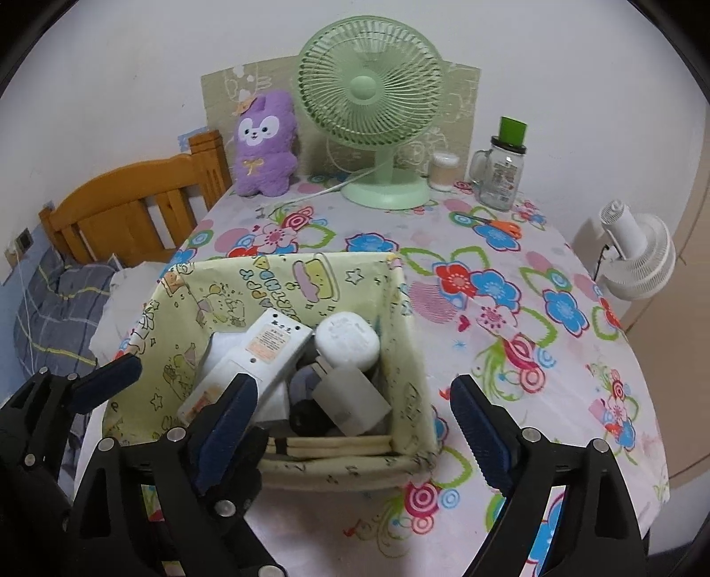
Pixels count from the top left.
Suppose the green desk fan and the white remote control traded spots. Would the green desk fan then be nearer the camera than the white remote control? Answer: yes
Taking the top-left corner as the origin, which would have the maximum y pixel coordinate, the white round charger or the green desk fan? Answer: the white round charger
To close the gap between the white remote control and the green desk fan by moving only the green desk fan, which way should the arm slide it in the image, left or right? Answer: left
